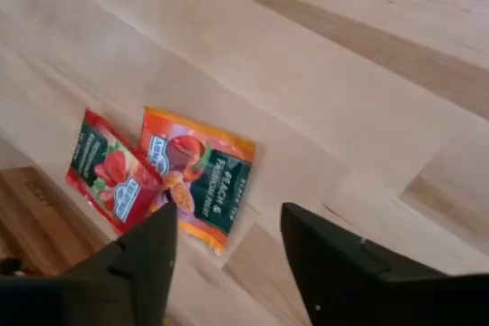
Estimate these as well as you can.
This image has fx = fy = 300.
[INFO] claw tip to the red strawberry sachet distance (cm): 11
